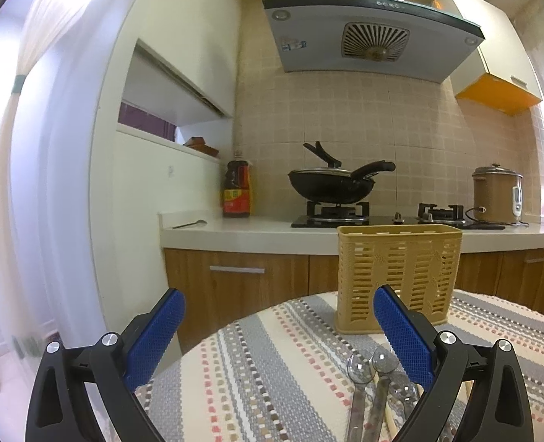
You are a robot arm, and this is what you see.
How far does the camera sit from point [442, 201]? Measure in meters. 0.963 meters
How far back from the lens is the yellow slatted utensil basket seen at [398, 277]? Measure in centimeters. 26.7 centimeters
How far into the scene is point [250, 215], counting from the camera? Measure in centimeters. 111.1 centimeters
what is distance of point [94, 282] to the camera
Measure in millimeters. 351 millimeters
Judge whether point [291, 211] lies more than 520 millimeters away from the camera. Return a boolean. true
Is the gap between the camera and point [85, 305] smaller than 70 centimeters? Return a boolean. true
